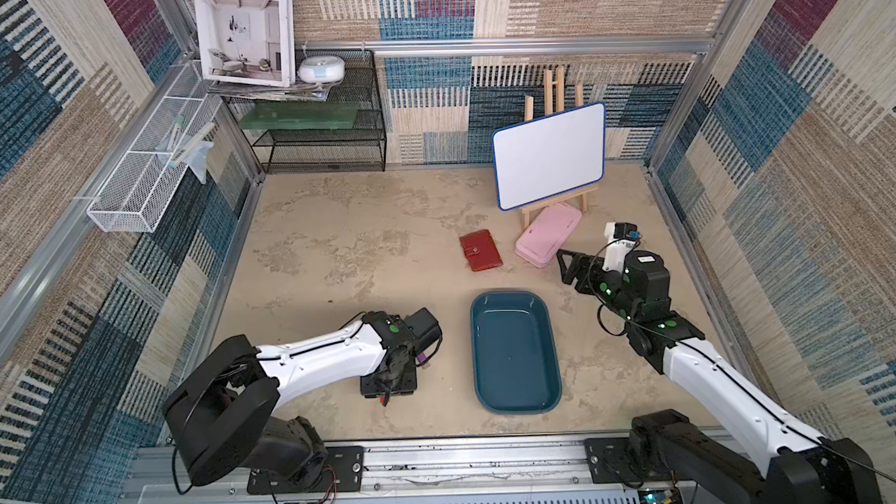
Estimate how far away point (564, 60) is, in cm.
101.6
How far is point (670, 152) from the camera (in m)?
1.190
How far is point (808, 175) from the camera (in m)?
0.746
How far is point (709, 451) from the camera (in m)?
0.570
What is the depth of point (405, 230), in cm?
109.0
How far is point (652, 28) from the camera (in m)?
0.951
